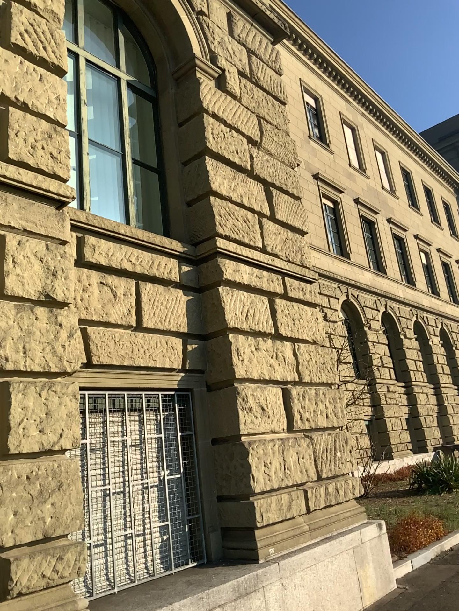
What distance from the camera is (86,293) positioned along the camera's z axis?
13.6ft

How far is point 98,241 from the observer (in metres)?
4.44

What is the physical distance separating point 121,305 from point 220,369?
1167 mm

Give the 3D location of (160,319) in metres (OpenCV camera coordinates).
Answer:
(-0.65, 0.20, 4.86)

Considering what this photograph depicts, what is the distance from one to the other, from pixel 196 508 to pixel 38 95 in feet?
12.4

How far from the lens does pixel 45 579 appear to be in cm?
300

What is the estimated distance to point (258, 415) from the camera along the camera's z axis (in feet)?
16.2

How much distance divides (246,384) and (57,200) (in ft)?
8.00

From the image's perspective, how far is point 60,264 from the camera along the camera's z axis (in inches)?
145

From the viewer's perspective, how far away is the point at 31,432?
314 centimetres

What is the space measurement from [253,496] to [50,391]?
88.8 inches

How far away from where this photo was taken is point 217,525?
460 cm

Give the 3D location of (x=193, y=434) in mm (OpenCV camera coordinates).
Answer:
(-334, 1301, 4879)

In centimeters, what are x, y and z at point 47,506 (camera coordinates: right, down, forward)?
(-110, 126, 309)

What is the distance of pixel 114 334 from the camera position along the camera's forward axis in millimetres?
4328

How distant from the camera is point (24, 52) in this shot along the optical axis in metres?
3.99
